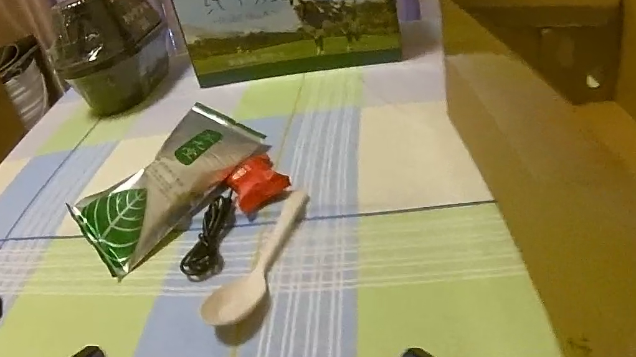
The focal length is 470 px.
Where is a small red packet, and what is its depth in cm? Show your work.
Location: (257, 182)
Endpoints: (236, 194), (277, 171)
Apparent span = sqrt((277 - 236)**2 + (194 - 171)**2) = 47 px
True span ~ 3.9 cm
Distance = focal length * true span / apparent span = 470 * 3.9 / 47 = 39.0 cm
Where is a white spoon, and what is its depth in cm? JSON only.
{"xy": [240, 301], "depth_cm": 31.1}
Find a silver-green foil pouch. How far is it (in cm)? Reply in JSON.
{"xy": [161, 196], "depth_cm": 38.4}
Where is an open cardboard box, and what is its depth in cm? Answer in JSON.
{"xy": [565, 196], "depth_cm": 19.4}
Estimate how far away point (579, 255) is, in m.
0.189
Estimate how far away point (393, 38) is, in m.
0.521
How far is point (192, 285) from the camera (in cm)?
34.2
